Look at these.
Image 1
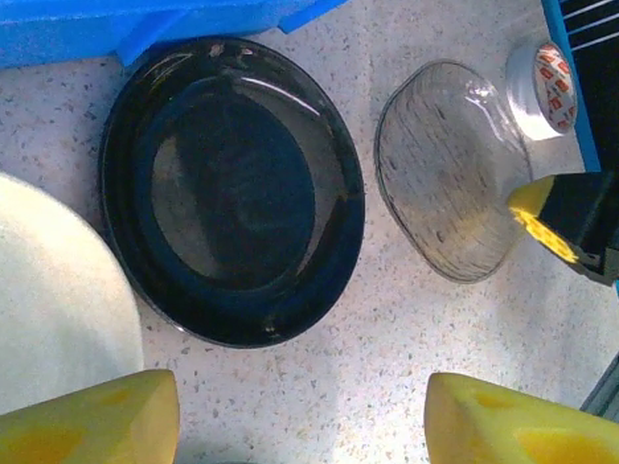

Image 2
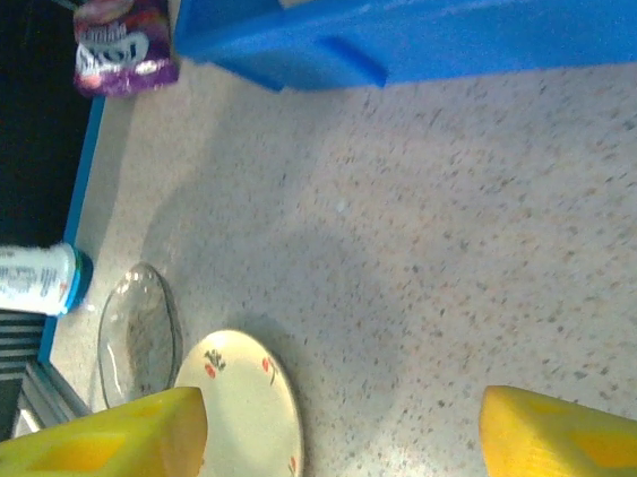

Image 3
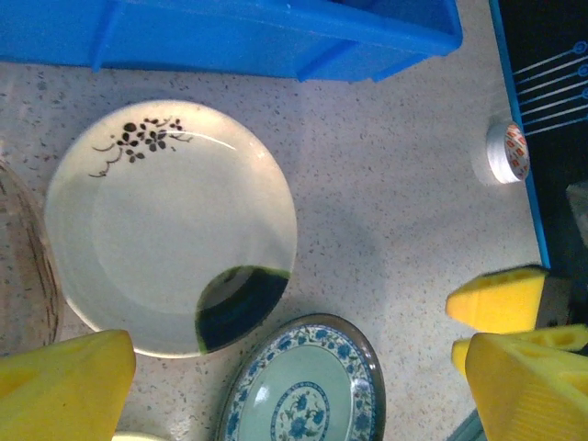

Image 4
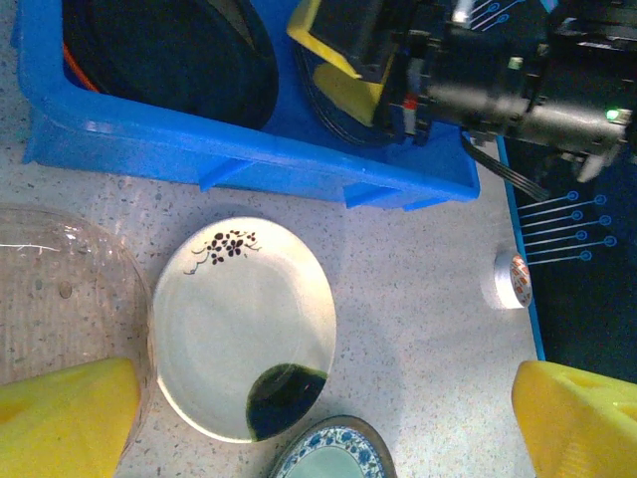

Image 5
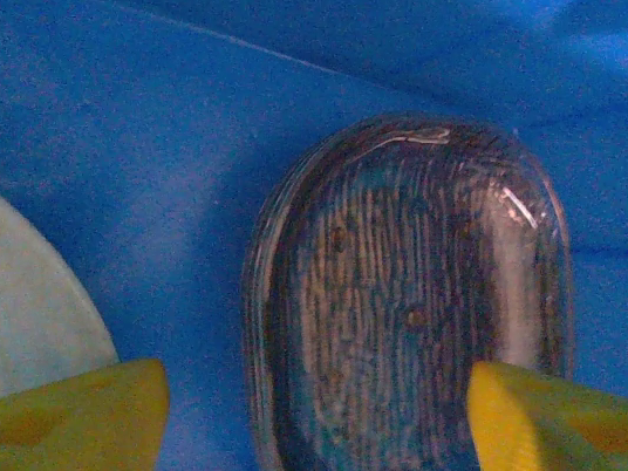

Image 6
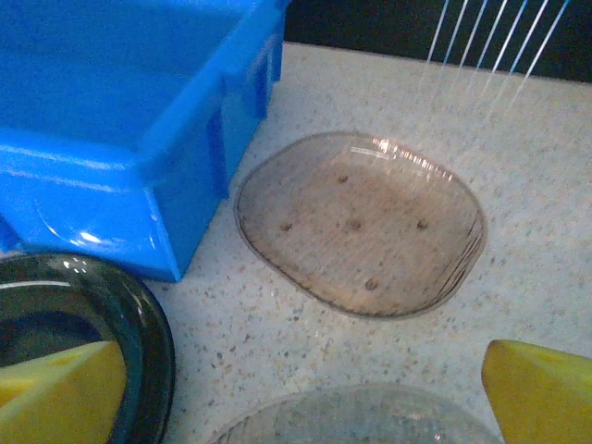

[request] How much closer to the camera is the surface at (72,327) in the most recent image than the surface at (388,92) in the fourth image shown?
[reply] 6.4cm
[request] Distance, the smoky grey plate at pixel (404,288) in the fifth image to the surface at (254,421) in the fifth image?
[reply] Approximately 6.9cm
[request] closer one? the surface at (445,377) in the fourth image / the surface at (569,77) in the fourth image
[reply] The surface at (569,77) in the fourth image
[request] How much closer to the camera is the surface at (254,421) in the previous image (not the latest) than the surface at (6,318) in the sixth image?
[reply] 5.1cm
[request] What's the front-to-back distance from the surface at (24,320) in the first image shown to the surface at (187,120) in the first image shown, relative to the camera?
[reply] Approximately 4.7cm
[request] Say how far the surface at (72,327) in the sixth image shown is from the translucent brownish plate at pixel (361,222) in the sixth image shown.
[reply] Approximately 17.5cm
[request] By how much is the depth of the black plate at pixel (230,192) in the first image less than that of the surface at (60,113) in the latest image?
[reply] 4.0cm
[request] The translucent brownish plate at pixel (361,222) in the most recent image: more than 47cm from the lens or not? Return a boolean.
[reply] False
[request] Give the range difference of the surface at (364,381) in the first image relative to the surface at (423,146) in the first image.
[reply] Approximately -6.0cm
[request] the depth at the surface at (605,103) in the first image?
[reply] Approximately 57.4cm
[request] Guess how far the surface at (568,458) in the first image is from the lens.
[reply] Approximately 7.3cm
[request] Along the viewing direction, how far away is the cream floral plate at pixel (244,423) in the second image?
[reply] Approximately 32.7cm
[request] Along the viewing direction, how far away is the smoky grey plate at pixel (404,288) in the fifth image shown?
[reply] Approximately 16.5cm
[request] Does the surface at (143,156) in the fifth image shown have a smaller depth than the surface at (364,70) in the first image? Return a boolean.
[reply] True
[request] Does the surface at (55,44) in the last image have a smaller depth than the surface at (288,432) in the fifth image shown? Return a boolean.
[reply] False
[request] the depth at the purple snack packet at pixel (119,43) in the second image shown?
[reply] Approximately 48.6cm
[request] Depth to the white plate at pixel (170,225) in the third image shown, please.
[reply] Approximately 21.9cm
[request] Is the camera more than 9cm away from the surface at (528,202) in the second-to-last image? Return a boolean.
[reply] True
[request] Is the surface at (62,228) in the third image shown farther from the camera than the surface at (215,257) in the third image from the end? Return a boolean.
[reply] False
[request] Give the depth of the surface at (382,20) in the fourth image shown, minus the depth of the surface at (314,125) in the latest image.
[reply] -10.1cm
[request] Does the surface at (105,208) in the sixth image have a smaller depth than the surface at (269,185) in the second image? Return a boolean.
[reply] True
